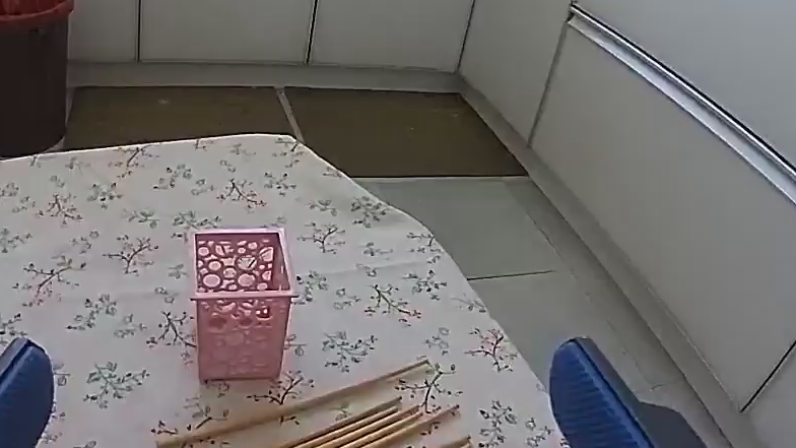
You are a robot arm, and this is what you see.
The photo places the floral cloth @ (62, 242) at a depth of 59.0 cm.
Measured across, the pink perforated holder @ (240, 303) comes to 7.0 cm.
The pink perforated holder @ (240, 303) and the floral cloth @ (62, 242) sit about 24.9 cm from each other.
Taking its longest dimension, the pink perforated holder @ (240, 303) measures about 12.2 cm.
